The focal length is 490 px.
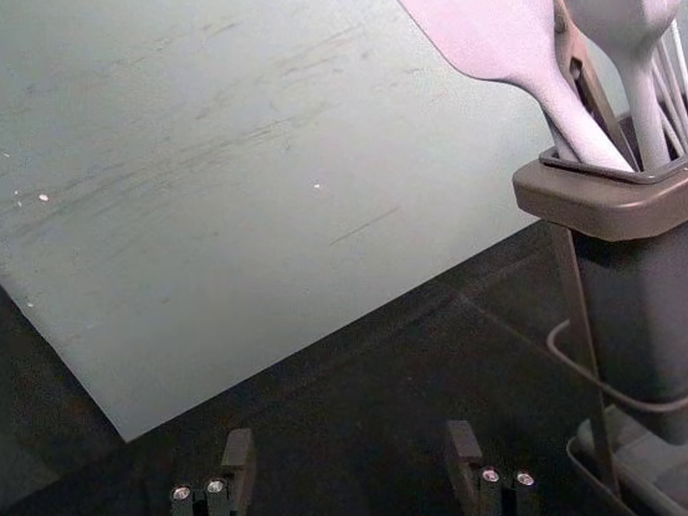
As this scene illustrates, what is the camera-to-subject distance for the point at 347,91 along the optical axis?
2.219 ft

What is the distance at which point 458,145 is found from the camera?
0.77 m

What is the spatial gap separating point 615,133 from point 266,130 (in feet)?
1.70

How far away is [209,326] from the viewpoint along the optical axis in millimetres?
718

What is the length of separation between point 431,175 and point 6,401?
0.65 metres

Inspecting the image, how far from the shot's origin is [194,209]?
0.65 m

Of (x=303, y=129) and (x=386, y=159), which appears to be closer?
(x=303, y=129)

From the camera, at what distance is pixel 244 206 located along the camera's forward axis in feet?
2.22

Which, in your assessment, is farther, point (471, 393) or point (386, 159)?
point (386, 159)

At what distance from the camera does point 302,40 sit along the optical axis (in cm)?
63.2

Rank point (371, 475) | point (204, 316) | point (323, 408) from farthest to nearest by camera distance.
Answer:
point (204, 316) → point (323, 408) → point (371, 475)

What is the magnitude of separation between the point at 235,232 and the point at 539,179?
1.779 ft

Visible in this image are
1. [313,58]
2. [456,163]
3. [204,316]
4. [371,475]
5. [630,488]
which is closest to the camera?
[630,488]

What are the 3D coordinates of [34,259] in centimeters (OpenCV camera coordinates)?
(-39.2, 0.2, 60.4)

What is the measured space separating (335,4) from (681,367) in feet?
1.91

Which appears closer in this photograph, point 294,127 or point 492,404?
point 492,404

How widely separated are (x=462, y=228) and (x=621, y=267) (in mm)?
632

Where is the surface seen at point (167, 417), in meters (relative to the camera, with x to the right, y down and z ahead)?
(-0.272, 0.245, 0.745)

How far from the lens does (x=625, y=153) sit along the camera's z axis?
0.664 ft

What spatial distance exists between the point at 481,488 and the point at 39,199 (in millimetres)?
613

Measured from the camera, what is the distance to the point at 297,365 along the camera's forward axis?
0.44 meters

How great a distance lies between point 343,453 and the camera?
0.34 meters

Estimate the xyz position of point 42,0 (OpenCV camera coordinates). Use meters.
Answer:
(-0.331, -0.283, 0.519)
